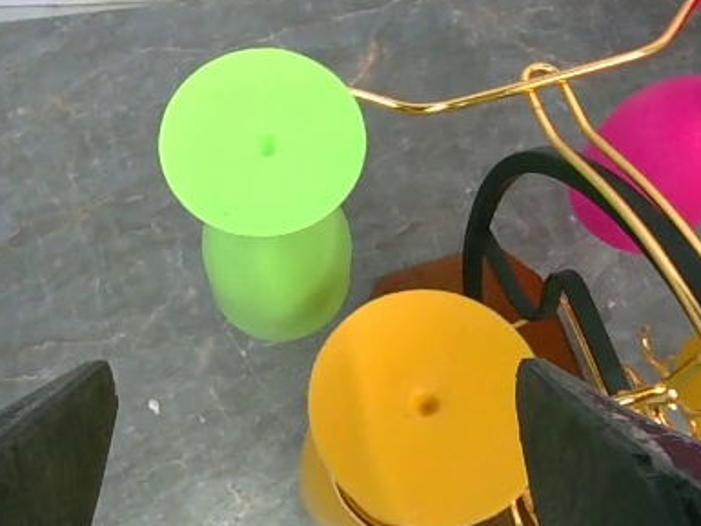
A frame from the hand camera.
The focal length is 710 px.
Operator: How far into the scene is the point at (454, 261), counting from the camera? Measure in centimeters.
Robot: approximately 52.0 centimeters
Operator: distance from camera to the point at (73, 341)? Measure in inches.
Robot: approximately 19.6 inches
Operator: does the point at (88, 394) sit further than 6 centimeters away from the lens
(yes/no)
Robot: yes
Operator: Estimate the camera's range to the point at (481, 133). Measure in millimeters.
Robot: approximately 557 millimeters
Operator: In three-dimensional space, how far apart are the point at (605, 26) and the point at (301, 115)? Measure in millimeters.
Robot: approximately 420 millimeters
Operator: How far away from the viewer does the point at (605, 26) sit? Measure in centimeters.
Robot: approximately 59.0 centimeters
